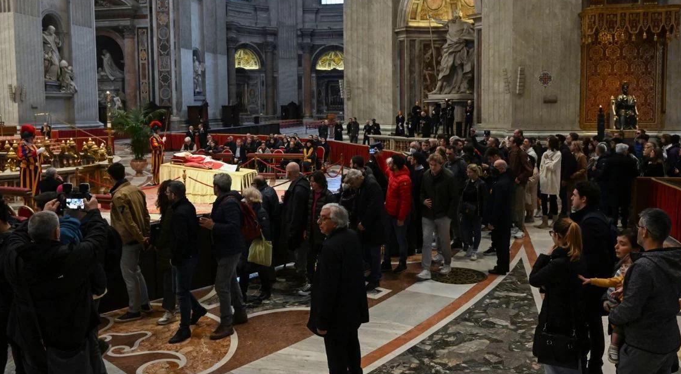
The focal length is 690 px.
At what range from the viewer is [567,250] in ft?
15.5

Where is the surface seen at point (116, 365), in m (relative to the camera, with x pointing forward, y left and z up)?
(6.36, 2.05, -1.64)

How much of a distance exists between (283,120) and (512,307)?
139ft

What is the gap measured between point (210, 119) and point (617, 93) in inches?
1120

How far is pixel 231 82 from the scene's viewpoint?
4735cm

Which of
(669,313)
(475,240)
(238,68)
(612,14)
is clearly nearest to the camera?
(669,313)

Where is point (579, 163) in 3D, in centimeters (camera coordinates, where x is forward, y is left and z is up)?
(1291, -445, 43)

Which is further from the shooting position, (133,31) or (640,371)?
(133,31)

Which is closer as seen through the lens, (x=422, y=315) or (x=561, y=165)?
(x=422, y=315)

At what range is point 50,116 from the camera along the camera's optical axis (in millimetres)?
28523

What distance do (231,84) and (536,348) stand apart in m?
44.3

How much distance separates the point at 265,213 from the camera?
8348 millimetres

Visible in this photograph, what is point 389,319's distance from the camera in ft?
25.0

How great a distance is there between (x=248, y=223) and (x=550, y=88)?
14.8 metres

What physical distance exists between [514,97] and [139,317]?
50.3 feet

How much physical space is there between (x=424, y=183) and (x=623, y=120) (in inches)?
489

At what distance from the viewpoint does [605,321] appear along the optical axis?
24.4 feet

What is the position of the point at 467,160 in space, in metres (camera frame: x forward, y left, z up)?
(11.77, -2.16, 0.44)

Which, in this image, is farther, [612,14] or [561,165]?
[612,14]

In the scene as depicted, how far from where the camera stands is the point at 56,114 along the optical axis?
30648 millimetres

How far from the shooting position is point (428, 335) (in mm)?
7051

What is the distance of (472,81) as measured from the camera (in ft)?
84.7

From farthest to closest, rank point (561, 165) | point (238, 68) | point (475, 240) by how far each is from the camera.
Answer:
point (238, 68), point (561, 165), point (475, 240)
